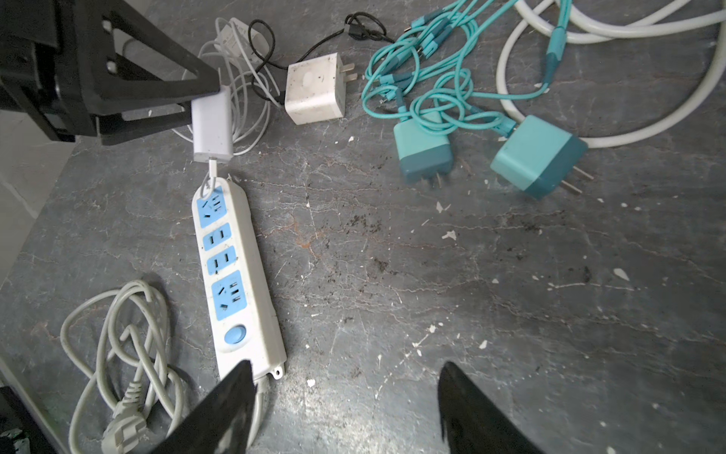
Could you work out the 3D offset from the gripper's fingertips to the white power strip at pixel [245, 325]? Three numbers please, in centimeters, along the camera axes: x right, y forward, z up.

[-8.7, 12.7, -3.0]

From the gripper camera's point of view, where exactly is the teal adapter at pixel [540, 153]? Please answer with x, y, z in centimeters using the axes x right, y forward, z up.

[13.8, 18.1, 4.9]

What move, in centimeters along the camera axes (x right, y forward, z up), would bring the gripper's fingertips exactly to the white plug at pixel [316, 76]?

[-3.1, 16.2, 19.2]

